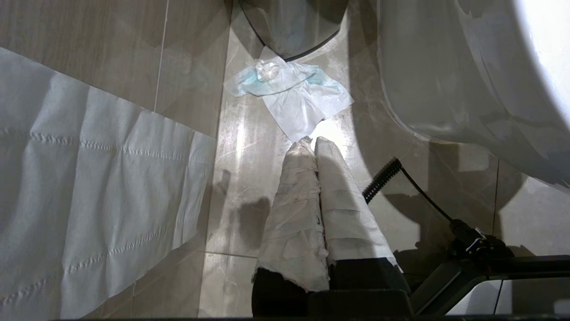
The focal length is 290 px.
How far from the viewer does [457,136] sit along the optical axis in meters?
0.534

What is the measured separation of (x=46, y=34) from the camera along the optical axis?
0.667 ft

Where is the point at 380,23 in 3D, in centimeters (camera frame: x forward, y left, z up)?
(64.5, -22.0, 30.8)

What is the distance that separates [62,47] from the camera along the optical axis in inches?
8.55

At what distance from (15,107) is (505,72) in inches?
12.68

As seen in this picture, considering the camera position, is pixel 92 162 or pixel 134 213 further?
pixel 134 213

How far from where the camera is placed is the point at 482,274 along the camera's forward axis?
375mm

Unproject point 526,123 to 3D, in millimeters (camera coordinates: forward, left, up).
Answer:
(243, -208, 32)

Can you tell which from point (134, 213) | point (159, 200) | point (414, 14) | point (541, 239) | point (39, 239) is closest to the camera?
point (39, 239)

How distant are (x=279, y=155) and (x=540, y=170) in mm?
441

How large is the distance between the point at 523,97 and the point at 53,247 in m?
0.325

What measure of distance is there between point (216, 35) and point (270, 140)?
238 millimetres

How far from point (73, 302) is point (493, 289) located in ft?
1.473

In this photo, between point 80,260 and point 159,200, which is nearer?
point 80,260

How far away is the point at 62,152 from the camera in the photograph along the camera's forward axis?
11.3 cm

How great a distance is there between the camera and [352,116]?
642mm

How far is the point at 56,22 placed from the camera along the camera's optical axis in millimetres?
210

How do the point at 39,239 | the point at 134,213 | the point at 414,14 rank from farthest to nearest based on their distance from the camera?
1. the point at 414,14
2. the point at 134,213
3. the point at 39,239

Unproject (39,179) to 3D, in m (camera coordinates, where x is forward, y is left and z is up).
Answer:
(0.104, 0.088, -0.007)

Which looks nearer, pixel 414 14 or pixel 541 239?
pixel 414 14

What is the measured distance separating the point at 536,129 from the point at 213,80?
50.6 centimetres

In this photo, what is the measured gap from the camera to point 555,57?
0.687 ft

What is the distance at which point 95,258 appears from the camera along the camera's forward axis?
13.9cm
